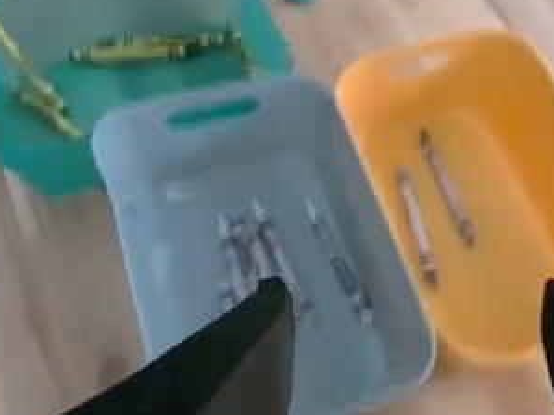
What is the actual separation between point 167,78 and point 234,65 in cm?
4.9

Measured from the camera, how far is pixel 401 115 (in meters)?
0.430

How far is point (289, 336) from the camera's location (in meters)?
0.095

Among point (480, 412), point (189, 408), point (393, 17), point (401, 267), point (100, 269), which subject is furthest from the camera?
point (393, 17)

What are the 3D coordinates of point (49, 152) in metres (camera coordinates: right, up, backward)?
(-0.126, 0.031, -0.362)

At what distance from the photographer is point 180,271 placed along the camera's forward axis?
0.387 meters

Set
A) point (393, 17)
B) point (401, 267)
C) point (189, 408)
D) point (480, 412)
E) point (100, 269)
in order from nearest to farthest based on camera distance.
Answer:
point (189, 408) → point (401, 267) → point (480, 412) → point (100, 269) → point (393, 17)

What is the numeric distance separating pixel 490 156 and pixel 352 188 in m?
0.135

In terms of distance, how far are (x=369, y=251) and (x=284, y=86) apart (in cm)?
11.0

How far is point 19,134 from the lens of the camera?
414mm

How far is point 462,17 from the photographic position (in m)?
0.493

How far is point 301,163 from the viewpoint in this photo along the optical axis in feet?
1.377

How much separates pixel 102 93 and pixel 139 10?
0.065 metres

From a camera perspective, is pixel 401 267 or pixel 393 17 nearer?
pixel 401 267

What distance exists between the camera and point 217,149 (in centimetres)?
40.0

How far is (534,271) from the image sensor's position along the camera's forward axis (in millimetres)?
388

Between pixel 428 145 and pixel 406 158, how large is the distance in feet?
0.065

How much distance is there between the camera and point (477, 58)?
396 millimetres

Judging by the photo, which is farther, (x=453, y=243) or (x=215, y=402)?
(x=453, y=243)

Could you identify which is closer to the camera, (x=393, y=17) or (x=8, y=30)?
(x=8, y=30)

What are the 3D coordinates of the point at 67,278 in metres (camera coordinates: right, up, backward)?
(-0.125, -0.043, -0.390)

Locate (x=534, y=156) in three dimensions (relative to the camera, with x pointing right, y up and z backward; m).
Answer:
(0.179, 0.035, -0.396)
